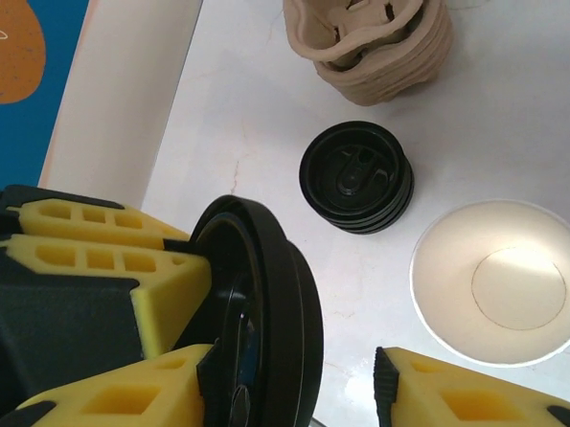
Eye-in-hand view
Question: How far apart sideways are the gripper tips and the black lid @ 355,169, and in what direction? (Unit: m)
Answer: Right: 0.051 m

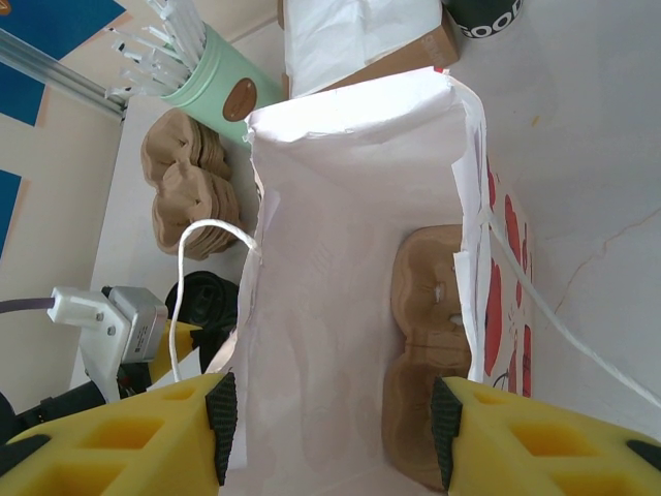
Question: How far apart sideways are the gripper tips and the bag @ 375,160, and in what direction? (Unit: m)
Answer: Right: 0.024 m

